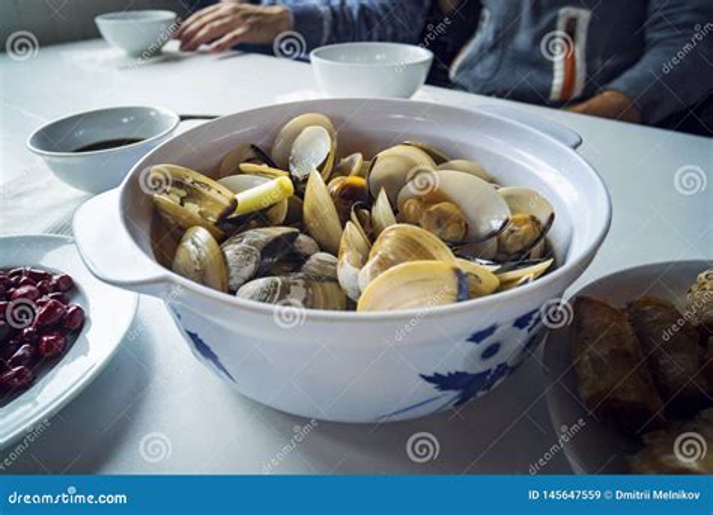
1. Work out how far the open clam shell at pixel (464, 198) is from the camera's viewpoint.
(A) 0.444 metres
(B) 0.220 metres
(A)
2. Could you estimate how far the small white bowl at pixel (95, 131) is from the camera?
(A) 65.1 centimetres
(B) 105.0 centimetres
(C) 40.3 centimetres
(A)
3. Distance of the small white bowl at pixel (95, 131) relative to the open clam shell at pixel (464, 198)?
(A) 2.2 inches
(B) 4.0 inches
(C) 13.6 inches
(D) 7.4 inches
(C)
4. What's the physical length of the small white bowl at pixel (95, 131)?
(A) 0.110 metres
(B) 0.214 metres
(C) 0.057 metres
(A)
